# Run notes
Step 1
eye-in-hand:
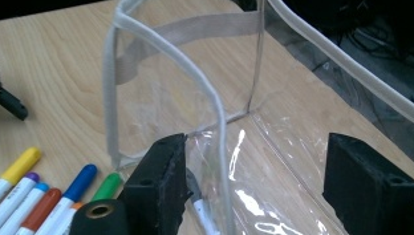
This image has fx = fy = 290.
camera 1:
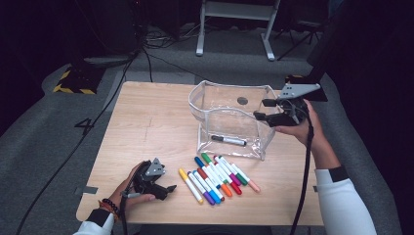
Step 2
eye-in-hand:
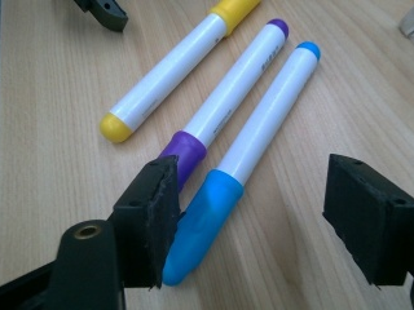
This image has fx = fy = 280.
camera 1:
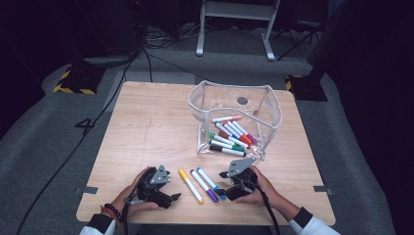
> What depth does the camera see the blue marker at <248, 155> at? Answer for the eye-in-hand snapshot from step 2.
120 mm
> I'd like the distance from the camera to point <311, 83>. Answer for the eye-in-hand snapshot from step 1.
483 mm
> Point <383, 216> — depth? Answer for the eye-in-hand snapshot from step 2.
64 mm
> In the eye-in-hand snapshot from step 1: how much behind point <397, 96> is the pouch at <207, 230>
145 mm
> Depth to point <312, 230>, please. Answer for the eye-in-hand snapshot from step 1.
319 mm
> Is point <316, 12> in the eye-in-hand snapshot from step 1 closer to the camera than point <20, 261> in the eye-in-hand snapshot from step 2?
No
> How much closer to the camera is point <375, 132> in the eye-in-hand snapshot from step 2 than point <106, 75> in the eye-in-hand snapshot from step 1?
95 mm
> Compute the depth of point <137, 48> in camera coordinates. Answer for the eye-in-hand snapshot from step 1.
236 mm
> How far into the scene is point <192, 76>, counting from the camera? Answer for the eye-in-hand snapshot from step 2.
160 mm
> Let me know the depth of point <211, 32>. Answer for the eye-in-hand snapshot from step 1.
308 mm
